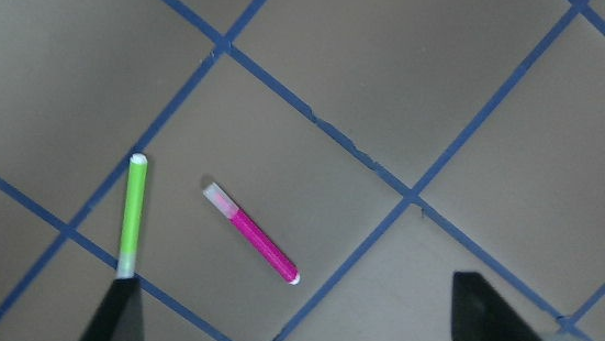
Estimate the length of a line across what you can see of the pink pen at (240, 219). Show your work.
Physical span: about 13.8 cm
Endpoints: (208, 185), (299, 282)
Span in the image = sqrt((299 - 208)^2 + (282 - 185)^2) = 133 px
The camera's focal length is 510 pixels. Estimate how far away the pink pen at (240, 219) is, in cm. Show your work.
Depth = focal length * physical span / span in the image = 510 * 13.8 / 133 = 52.9 cm
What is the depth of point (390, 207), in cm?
50.9
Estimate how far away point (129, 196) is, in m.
0.483
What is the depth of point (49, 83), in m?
0.470
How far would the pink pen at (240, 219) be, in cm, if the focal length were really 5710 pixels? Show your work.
Depth = focal length * physical span / span in the image = 5710 * 13.8 / 133 = 592.5 cm
